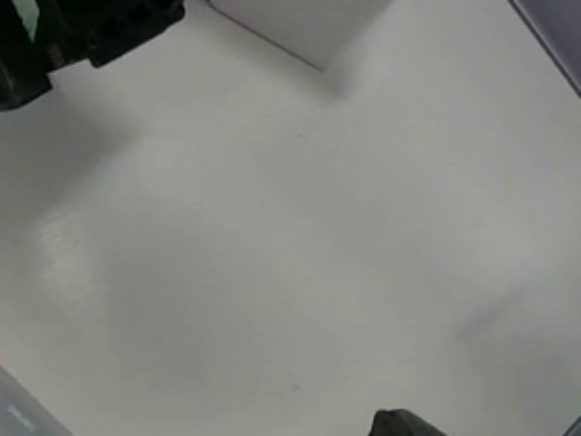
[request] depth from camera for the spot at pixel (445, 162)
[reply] The range from the camera to the spot at pixel (445, 162) is 553 mm.
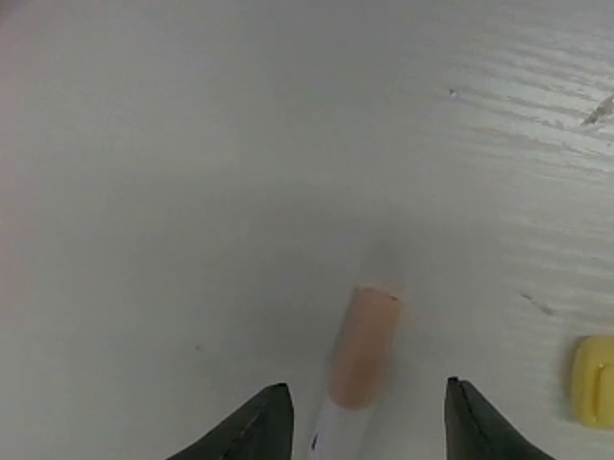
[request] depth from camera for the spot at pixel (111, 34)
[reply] The range from the camera to the spot at pixel (111, 34) is 193 mm.
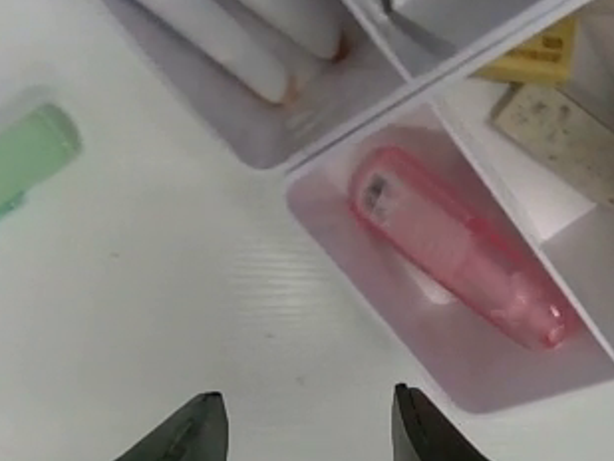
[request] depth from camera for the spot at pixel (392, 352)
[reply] The range from the camera to the spot at pixel (392, 352) is 304 mm.
